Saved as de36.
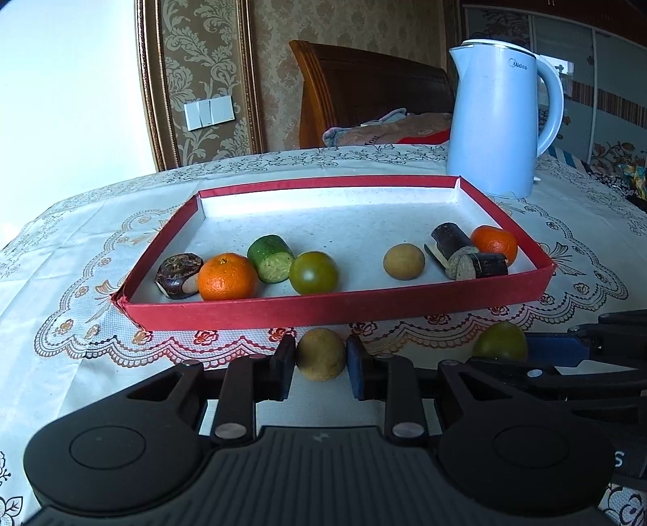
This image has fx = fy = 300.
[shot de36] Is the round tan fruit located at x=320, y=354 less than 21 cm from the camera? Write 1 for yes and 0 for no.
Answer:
1
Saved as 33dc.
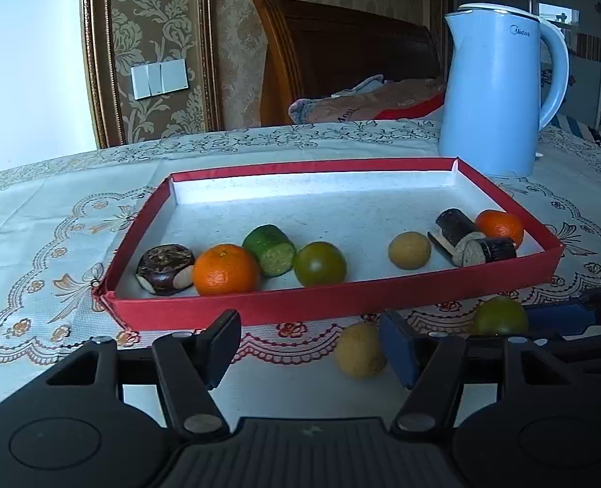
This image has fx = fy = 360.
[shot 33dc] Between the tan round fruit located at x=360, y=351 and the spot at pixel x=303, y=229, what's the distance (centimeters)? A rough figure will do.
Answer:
16
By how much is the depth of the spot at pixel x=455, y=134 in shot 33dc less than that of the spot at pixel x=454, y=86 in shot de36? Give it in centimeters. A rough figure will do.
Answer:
184
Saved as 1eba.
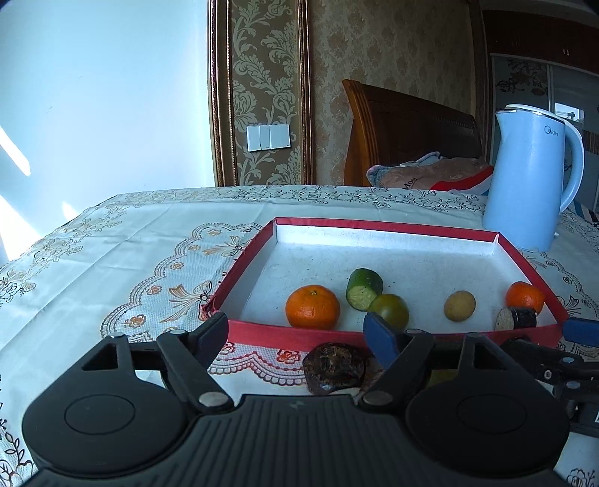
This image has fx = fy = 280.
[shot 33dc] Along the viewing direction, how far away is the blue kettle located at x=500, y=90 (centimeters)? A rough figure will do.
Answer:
39
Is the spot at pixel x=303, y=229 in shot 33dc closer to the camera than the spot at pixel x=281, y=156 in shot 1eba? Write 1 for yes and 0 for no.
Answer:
1
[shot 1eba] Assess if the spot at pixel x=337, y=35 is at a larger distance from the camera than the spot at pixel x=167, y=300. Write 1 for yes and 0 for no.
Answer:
1
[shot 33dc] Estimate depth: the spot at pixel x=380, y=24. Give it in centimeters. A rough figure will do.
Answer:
168
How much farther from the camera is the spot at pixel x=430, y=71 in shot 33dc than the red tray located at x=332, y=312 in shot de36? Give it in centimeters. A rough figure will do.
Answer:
210
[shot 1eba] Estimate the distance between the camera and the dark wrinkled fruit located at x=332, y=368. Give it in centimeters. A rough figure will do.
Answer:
17
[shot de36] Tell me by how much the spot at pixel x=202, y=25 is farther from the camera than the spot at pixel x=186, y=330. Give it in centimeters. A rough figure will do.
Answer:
48
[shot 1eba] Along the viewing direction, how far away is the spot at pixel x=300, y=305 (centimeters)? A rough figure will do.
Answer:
21
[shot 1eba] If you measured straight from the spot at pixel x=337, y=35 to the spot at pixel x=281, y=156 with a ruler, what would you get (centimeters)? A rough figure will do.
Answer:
67
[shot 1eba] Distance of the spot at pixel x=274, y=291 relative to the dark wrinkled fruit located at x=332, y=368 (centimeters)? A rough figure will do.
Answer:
12
